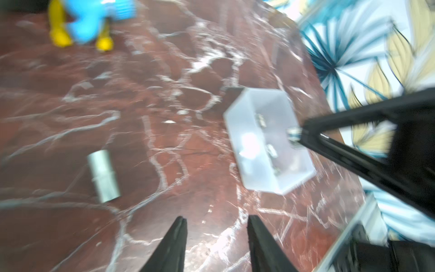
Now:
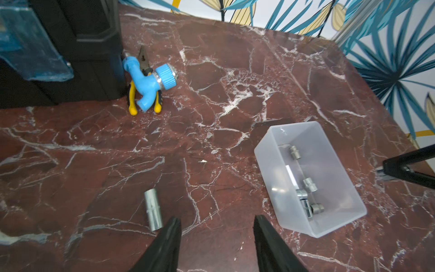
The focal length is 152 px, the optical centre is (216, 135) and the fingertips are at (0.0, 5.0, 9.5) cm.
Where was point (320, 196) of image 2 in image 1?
[276, 161]
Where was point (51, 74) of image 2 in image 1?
out of view
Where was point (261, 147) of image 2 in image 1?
[234, 111]
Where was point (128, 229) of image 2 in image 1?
[65, 202]
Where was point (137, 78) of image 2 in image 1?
out of view
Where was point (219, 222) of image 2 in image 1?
[187, 187]
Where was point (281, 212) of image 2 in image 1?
[248, 175]
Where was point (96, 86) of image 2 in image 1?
out of view
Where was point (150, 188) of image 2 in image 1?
[97, 151]
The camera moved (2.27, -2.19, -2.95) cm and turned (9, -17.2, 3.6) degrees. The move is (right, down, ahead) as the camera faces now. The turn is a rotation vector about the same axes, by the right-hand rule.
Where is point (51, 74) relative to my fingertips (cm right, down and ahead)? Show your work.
Match in image 1: out of view, so can't triangulate
Depth by eye ~ 17.7 cm
Right of the camera ~ -19.3 cm
Down from the camera ~ -6.6 cm
From the fingertips = (right, down, depth) - fingertips = (-19.3, -6.6, 17.7) - (0.0, 5.0, 9.5) = (-19.3, -11.6, 8.2) cm
Between the fingers? no
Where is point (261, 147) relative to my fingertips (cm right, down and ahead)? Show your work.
Match in image 1: (234, 111)
Lens distortion: small
Corrected for the turn = (234, 111) rotated by (-9, 17.2, -3.6) degrees = (282, 132)
Disparity in x = 282 - 261 = 21 px
Pixels from centre = 282 - 216 = 66 px
Depth = (focal length * move right - pixels from centre * move ahead) / disparity = (152 * 2.27 - 66 * (-2.95)) / 21 = (345.04 - (-194.7)) / 21 = 539.74 / 21 = 25.7 cm
Right of the camera ~ 7.5 cm
Down from the camera ~ 1.9 cm
From the fingertips = (right, down, depth) - fingertips = (7.5, 1.9, 25.7) - (0.0, 5.0, 9.5) = (7.5, -3.1, 16.2) cm
Between the fingers? no
